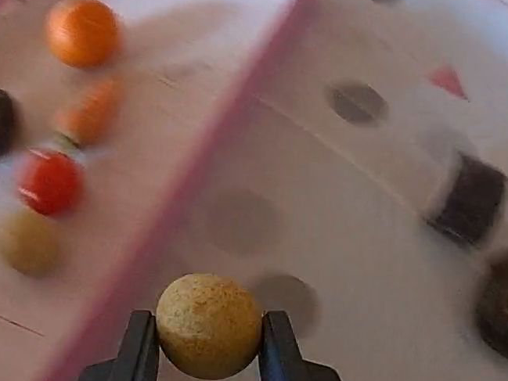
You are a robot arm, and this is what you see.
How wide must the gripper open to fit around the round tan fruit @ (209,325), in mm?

Something like 25 mm.

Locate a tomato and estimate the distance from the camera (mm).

(50,181), 196 mm

